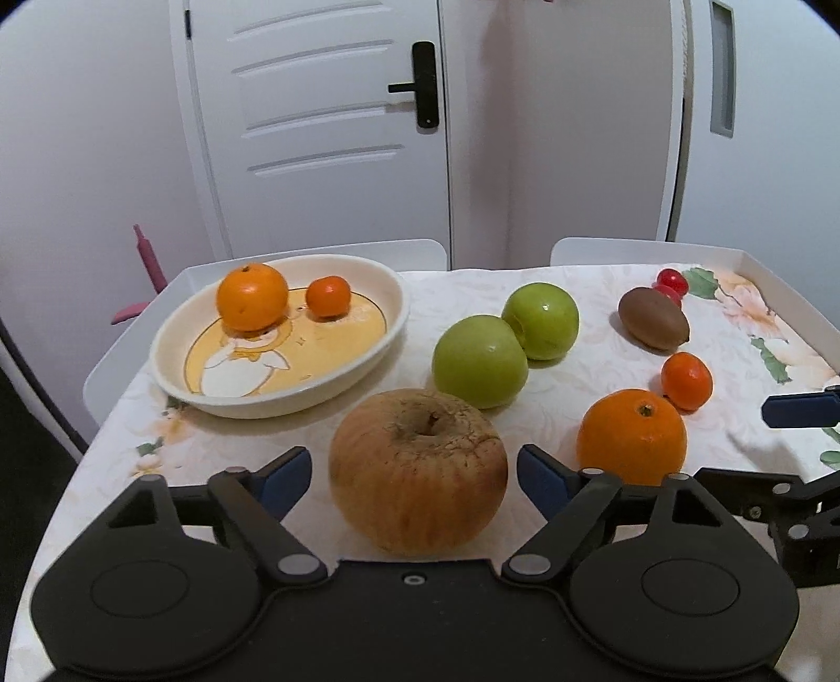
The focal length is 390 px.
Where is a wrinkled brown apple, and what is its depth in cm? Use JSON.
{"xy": [419, 475], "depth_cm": 12.0}
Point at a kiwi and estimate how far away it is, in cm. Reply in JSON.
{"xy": [652, 318], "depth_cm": 25.5}
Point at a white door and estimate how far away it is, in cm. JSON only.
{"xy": [326, 121], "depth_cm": 99.2}
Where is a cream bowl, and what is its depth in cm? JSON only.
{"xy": [368, 362], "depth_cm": 22.7}
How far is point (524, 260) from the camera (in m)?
1.097
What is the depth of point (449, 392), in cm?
21.8
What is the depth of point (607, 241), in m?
0.350
